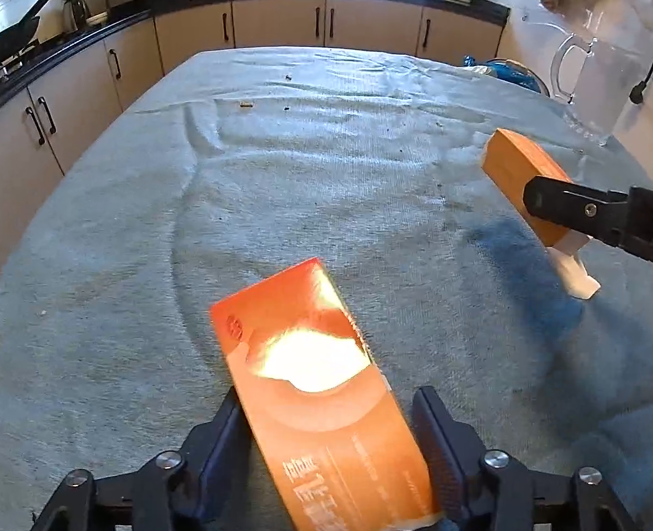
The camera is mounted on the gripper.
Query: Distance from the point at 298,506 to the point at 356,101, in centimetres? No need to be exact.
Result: 31 centimetres
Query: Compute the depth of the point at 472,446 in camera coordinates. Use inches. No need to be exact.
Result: 3 inches
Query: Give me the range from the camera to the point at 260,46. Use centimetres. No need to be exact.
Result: 115 centimetres
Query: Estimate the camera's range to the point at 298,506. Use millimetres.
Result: 75 millimetres
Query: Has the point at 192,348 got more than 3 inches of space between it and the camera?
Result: yes
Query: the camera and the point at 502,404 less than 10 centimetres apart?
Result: no
